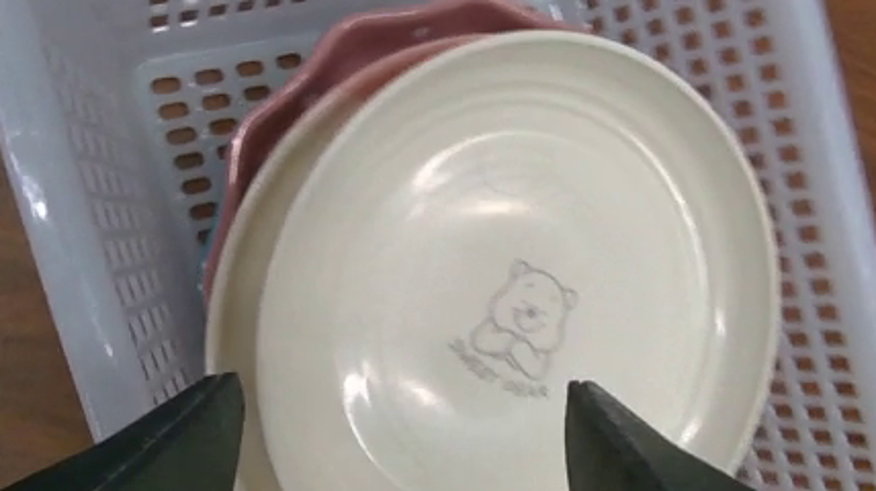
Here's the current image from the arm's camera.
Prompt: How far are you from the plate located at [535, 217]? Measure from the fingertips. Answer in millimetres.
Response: About 140 millimetres.

